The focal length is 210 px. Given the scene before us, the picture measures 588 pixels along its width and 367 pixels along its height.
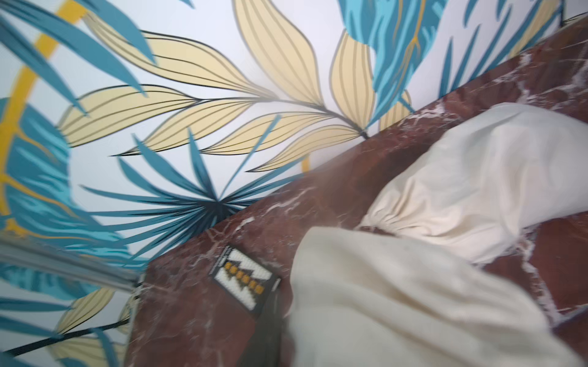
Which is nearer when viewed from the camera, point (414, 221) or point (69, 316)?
point (414, 221)

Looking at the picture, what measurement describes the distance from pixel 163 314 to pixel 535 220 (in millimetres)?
600

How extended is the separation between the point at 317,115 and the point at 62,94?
373 millimetres

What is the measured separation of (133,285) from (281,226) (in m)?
0.427

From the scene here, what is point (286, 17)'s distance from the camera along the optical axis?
0.291 meters

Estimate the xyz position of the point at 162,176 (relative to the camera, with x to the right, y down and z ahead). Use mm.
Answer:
(-243, -11, 382)

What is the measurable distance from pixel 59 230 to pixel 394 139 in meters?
0.673

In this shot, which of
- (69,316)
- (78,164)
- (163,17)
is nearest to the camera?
(163,17)

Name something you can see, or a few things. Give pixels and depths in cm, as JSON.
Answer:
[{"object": "small patterned card", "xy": [245, 279], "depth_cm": 36.1}]

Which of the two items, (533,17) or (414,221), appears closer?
(414,221)

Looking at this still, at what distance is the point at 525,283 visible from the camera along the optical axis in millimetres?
230

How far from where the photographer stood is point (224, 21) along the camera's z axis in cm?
27.5

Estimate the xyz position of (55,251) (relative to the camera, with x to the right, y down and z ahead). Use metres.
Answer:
(-0.472, 0.127, 0.407)

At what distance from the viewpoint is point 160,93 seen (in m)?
0.303

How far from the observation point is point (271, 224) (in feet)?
1.404

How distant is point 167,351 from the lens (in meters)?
0.365

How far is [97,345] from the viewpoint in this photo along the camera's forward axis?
42.4 centimetres

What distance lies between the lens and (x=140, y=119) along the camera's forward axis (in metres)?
0.316
